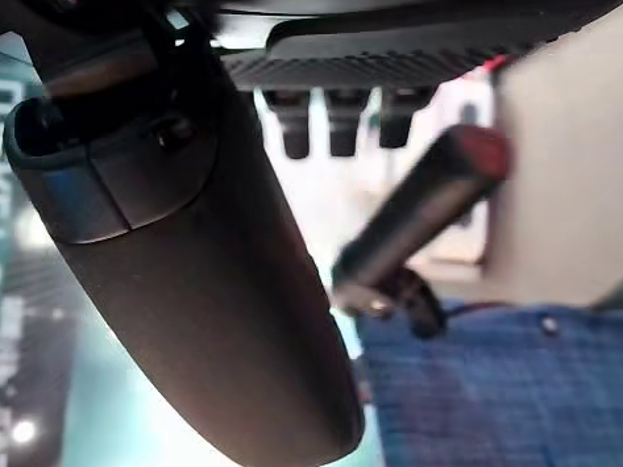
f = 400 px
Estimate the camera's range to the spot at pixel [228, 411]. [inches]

Roughly 2.9 inches from the viewpoint.

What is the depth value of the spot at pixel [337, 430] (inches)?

3.1 inches.

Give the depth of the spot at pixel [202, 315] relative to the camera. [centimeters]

I'd estimate 6.3 centimeters.

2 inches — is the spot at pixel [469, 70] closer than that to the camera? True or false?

false

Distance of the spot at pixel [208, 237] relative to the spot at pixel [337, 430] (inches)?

Roughly 1.9 inches in a straight line.

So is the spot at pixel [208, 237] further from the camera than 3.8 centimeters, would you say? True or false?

true

